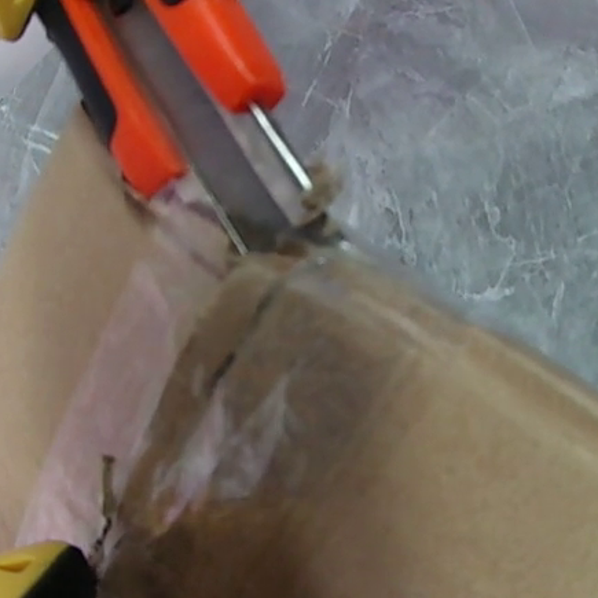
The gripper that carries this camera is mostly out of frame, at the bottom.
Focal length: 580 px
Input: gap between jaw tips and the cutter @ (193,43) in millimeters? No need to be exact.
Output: 89 millimeters
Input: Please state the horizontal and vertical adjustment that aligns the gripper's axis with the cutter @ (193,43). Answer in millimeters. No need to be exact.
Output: left: 23 millimeters, up: 81 millimeters
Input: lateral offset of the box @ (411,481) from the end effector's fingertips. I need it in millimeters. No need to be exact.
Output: right: 7 millimeters
